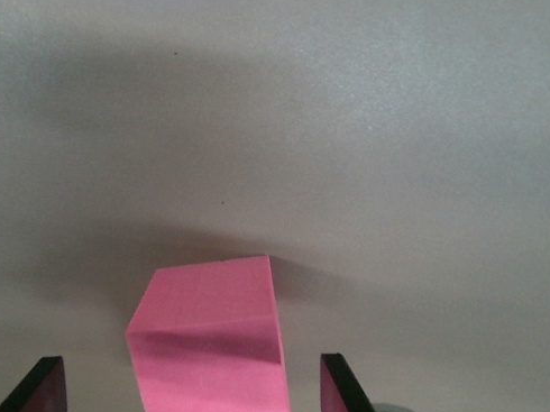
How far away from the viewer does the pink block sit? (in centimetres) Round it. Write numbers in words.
Sixteen centimetres.
